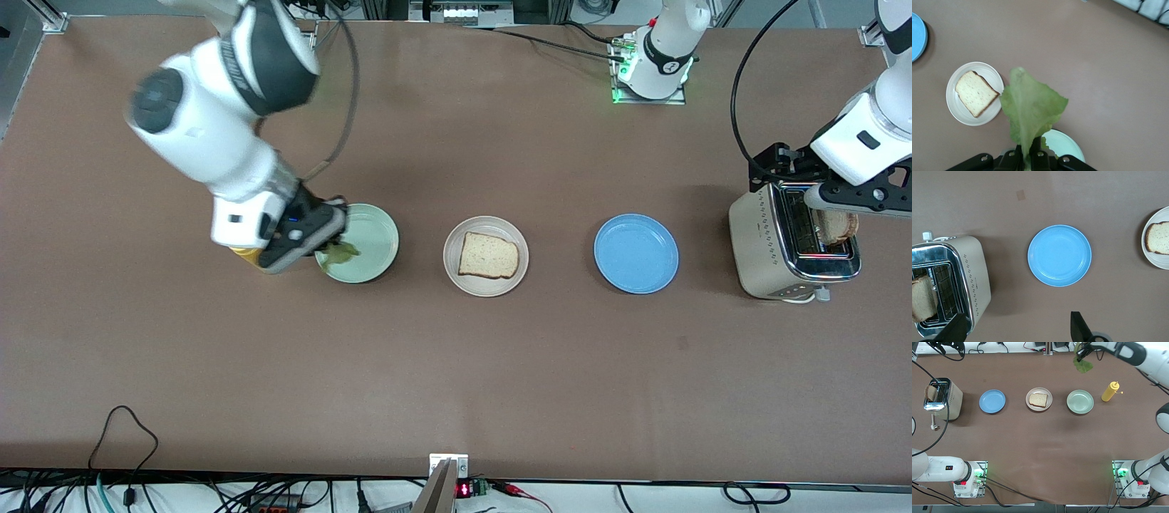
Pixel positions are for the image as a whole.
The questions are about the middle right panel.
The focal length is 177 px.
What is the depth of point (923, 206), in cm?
56.7
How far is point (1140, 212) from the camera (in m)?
0.544
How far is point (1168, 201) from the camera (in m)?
0.536
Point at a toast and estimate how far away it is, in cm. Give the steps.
Pixel: (918, 298)
Edge pixels: (912, 280), (925, 319)
Apparent size = √((925 - 912)² + (319 - 280)²) = 41 px
True size ≈ 9.6 cm
Depth = focal length · true size / apparent size = 177 · 9.6 / 41 = 41.4 cm
